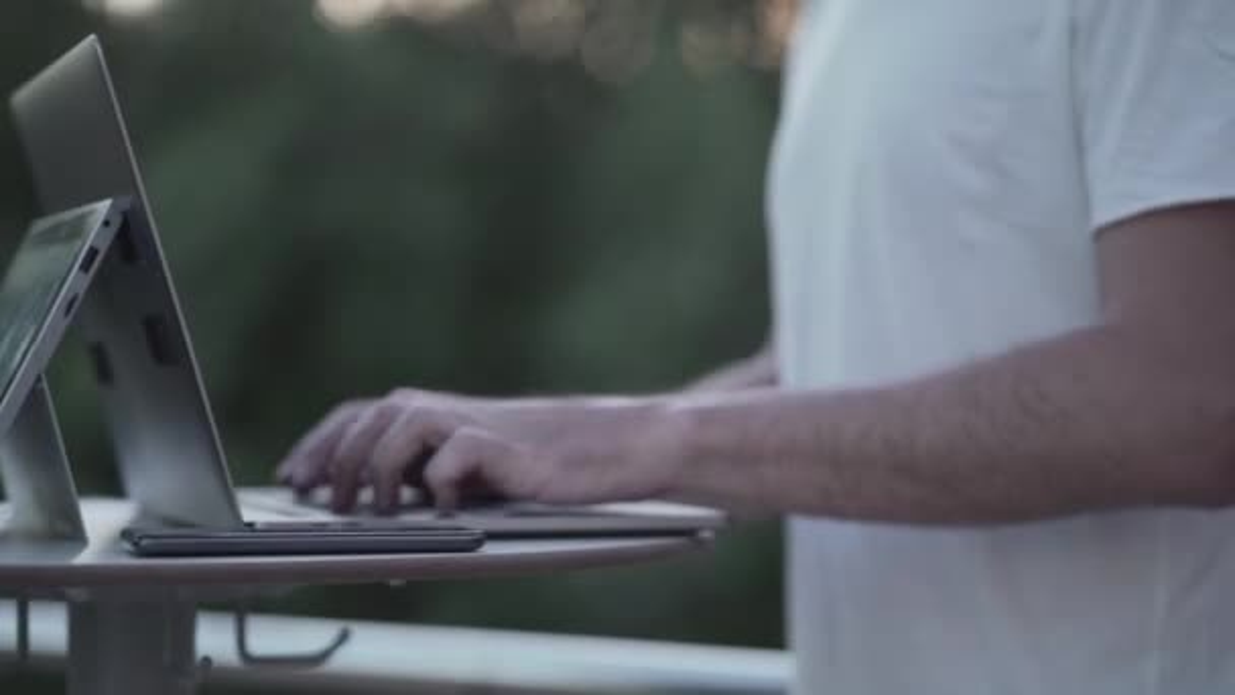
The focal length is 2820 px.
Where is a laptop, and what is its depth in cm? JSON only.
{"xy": [163, 342], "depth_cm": 110.3}
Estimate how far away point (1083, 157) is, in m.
1.242
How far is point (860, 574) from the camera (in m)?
1.341
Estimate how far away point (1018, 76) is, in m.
1.268
